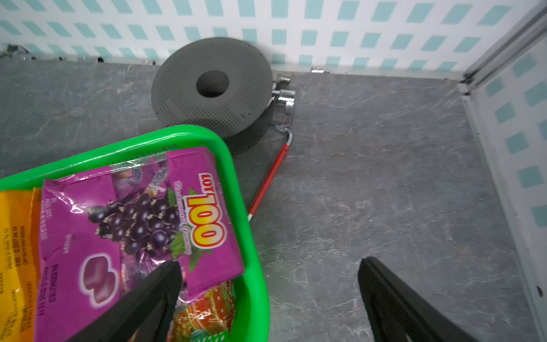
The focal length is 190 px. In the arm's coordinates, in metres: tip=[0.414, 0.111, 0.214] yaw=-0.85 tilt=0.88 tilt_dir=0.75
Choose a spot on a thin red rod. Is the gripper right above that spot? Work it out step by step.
Thin red rod: pixel (268, 180)
Going straight down, the gripper lands at: (273, 264)
Error right in the image ≈ -0.009 m
Error up in the image ≈ 0.116 m
Image right, in the arm's axes = (cos(yaw), sin(yaw)) = (cos(-0.85), sin(-0.85)) = (0.660, -0.751)
Image up, in the arm's axes = (-sin(yaw), cos(yaw)) = (0.751, 0.660)
Move = error right · image right + error up · image up = -0.009 · (0.660, -0.751) + 0.116 · (0.751, 0.660) = (0.081, 0.083) m
New position = tip + move = (0.414, 0.111) + (0.081, 0.083) = (0.495, 0.194) m
Length of the move = √(0.081² + 0.083²) = 0.116 m
Lined up (within 0.02 m)? 0.116 ≥ 0.02, so no
